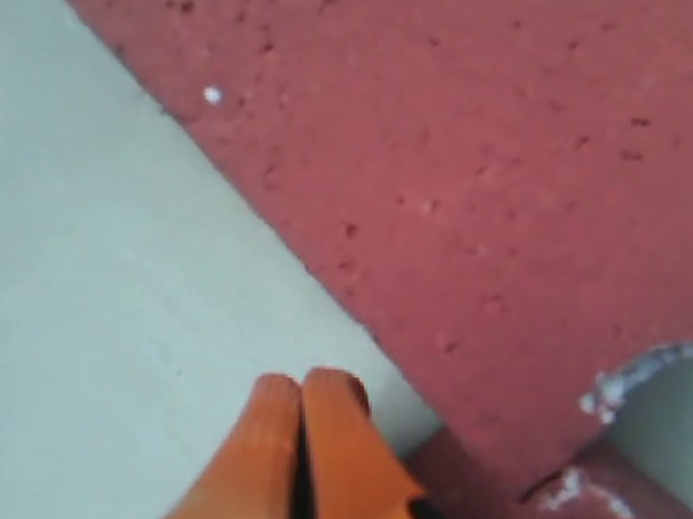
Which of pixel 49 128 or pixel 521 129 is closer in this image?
pixel 521 129

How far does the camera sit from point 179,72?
0.337 ft

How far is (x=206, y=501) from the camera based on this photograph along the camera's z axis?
0.080 m

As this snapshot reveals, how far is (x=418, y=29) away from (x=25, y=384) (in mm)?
121

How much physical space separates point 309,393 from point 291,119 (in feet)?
0.126

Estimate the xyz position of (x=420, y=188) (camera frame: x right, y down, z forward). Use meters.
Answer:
(0.010, -0.010, 0.103)

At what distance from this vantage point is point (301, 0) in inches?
3.89

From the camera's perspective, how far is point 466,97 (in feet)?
0.327

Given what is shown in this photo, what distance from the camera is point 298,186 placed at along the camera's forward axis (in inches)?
4.12

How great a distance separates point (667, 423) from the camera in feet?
0.517

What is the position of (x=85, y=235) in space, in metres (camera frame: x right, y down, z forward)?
(-0.056, -0.005, 0.159)

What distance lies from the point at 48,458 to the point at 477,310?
0.114 meters

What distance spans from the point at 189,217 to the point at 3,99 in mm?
46

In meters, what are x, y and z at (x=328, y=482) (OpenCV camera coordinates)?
(-0.002, 0.025, 0.085)

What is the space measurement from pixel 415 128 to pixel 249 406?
0.143 ft

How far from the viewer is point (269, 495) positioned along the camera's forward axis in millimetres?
82

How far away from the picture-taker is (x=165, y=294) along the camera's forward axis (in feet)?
0.527

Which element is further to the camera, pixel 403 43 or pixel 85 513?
pixel 85 513

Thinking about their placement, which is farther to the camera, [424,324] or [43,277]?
[43,277]

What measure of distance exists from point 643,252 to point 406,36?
42mm

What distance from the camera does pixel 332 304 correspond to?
158mm
